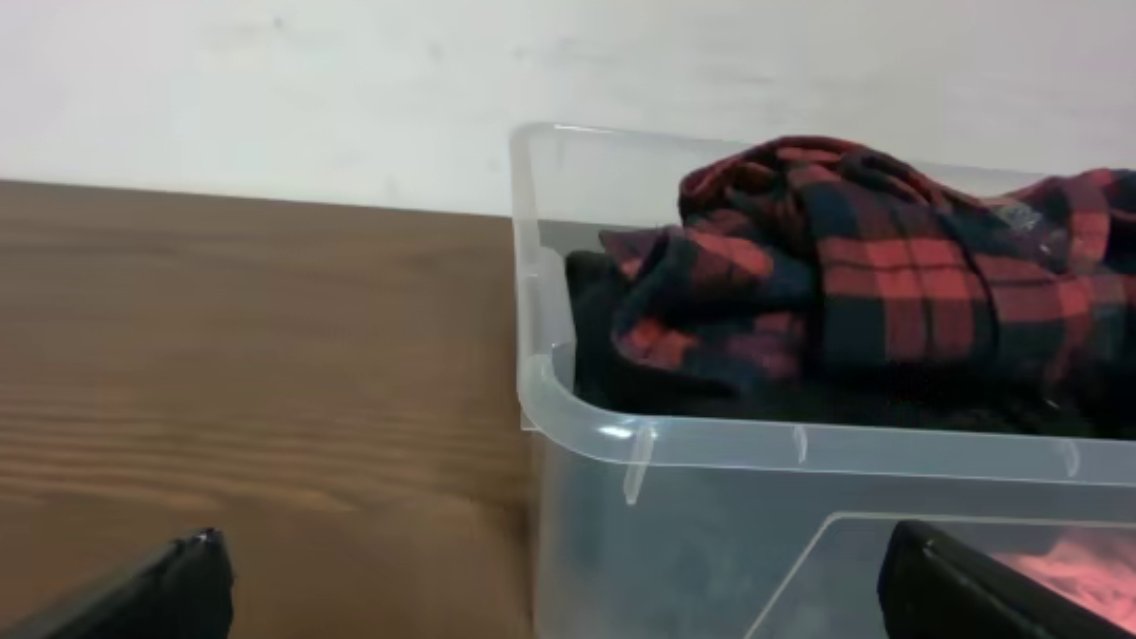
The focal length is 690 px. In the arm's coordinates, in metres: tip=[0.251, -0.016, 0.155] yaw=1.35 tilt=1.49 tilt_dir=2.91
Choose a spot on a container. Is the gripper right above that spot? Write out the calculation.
Container: pixel (713, 519)
Going straight down, the gripper lands: below the picture
Error right in the picture ≈ 0.063 m
Error up in the picture ≈ 0.083 m
Picture right, in the arm's axes = (cos(yaw), sin(yaw)) = (cos(1.35), sin(1.35)) = (0.219, 0.976)
Picture up, in the arm's axes = (-sin(yaw), cos(yaw)) = (-0.976, 0.219)
Move = error right × picture right + error up × picture up = 0.063 × (0.219, 0.976) + 0.083 × (-0.976, 0.219) = (-0.067, 0.080) m
New position = tip + move = (0.251, -0.016) + (-0.067, 0.080) = (0.184, 0.064) m
Length of the move = √((-0.067)² + 0.080²) = 0.104 m
Lined up (within 0.02 m)? 0.104 ≥ 0.02, so no
